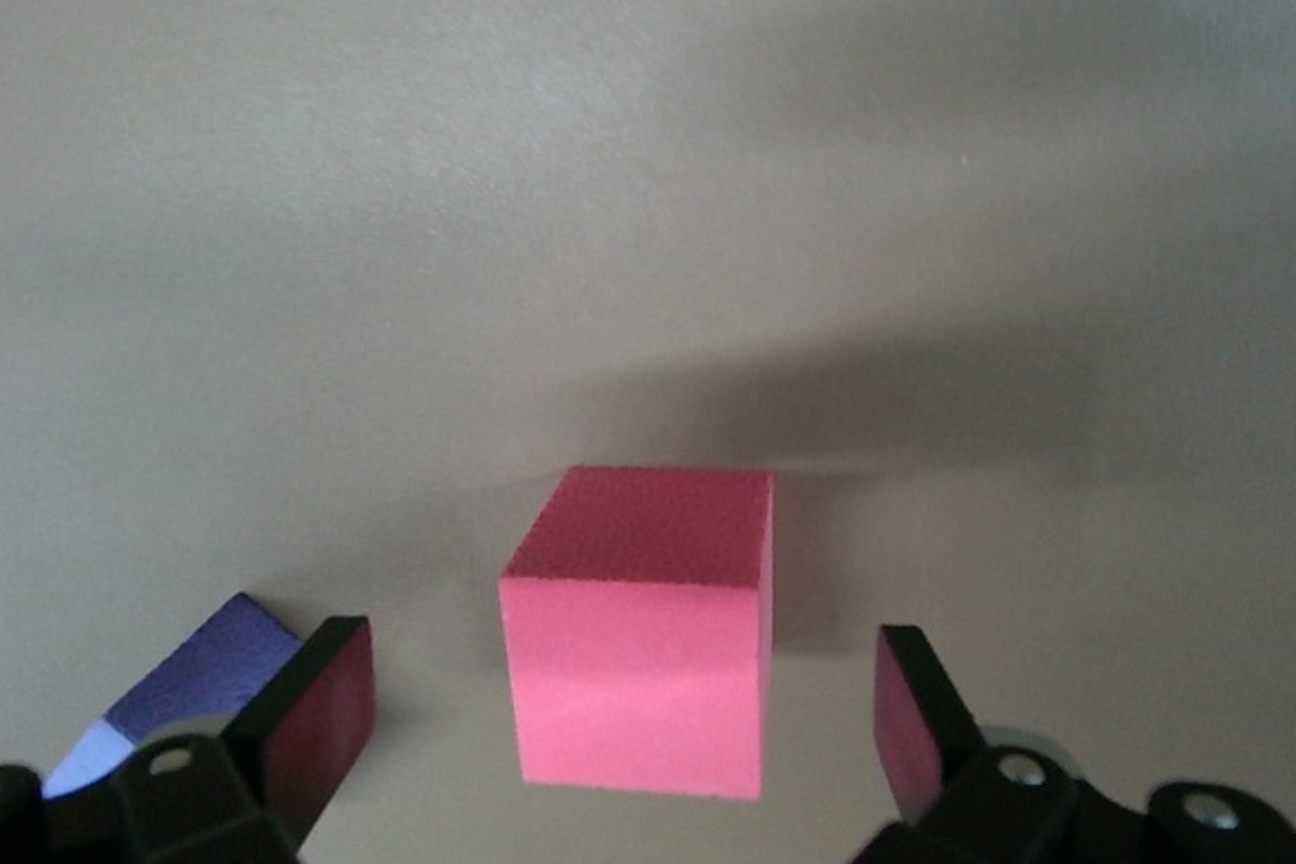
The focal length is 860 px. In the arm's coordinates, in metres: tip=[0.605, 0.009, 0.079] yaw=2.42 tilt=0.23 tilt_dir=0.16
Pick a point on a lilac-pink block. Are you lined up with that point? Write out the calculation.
Lilac-pink block: pixel (635, 587)
Spot straight below the gripper: (651, 589)
Offset right in the image ~ -0.003 m
Offset up in the image ~ 0.001 m
Image right, in the arm's axes = (cos(yaw), sin(yaw)) = (cos(2.42), sin(2.42)) = (-0.751, 0.661)
Image up, in the arm's axes = (-sin(yaw), cos(yaw)) = (-0.661, -0.751)
Move = offset right * image right + offset up * image up = -0.003 * (-0.751, 0.661) + 0.001 * (-0.661, -0.751) = (0.002, -0.003) m
Goal = tip + move = (0.605, 0.009) + (0.002, -0.003) = (0.607, 0.006) m
Distance to move = sqrt(0.002**2 + (-0.003)**2) = 0.004 m
Lined up (within 0.02 m)? 0.004 < 0.02, so yes
